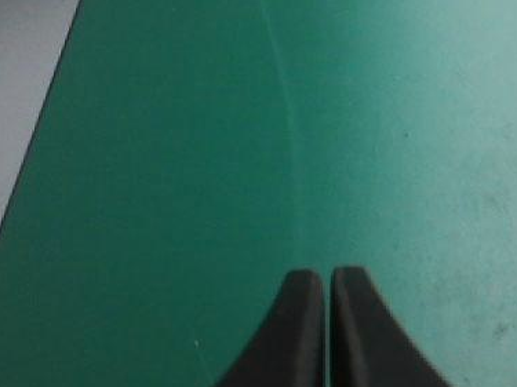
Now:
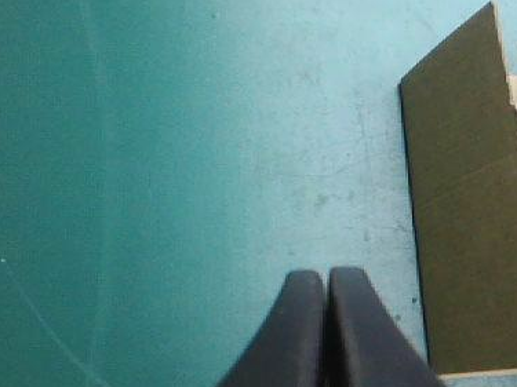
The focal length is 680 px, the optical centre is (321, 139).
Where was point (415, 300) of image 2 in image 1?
out of view
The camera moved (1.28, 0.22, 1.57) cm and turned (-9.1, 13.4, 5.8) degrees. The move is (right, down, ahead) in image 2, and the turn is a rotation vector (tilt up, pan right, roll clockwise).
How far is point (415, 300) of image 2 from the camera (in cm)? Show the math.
Match in image 1: out of view, so can't triangulate
Depth ≈ 35.2 cm
